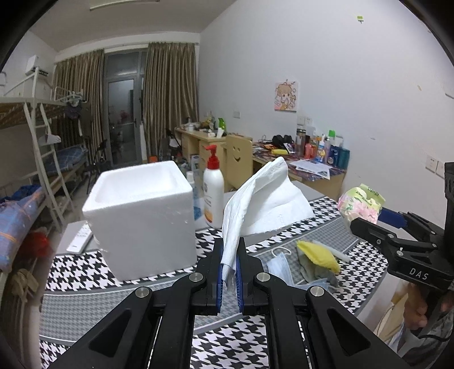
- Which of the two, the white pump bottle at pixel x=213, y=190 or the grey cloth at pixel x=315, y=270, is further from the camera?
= white pump bottle
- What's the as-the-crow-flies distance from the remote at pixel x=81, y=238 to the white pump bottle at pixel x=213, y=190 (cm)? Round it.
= 36
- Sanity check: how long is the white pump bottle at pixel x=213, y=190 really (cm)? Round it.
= 20
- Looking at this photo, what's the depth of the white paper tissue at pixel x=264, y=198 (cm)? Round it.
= 14
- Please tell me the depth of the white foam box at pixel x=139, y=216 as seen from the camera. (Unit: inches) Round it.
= 9
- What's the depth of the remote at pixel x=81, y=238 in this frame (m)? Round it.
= 0.31
